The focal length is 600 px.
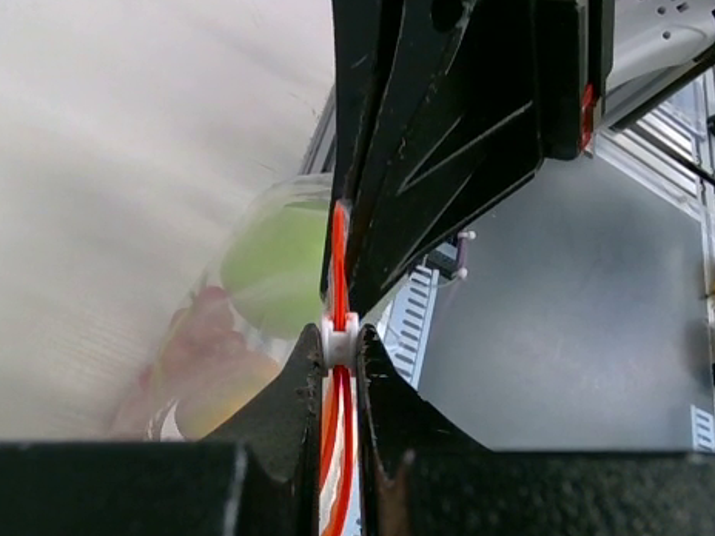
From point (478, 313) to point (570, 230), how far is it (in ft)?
0.625

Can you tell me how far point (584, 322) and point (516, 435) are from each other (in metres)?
0.164

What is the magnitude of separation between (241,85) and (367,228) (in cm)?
42.7

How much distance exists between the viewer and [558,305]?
2.022ft

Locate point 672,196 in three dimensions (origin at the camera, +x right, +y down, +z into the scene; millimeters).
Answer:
(423, -96, 810)

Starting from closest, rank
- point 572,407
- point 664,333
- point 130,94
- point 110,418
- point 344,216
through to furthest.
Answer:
1. point 344,216
2. point 110,418
3. point 130,94
4. point 572,407
5. point 664,333

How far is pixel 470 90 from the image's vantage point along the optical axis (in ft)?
0.528

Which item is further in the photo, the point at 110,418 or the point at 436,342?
the point at 436,342

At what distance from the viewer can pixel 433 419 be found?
91 millimetres

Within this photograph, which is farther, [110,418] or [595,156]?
[595,156]

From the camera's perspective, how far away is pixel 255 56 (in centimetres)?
56.4

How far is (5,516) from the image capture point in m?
0.032

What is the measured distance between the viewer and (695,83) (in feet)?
3.225

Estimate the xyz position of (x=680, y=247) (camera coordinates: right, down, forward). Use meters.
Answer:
(0.411, -0.026, 0.767)

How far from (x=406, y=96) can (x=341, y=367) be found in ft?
0.221

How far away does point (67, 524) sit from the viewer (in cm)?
3.2

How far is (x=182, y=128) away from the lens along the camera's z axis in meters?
0.494

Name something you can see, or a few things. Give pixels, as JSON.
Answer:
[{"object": "apple", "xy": [279, 264]}]
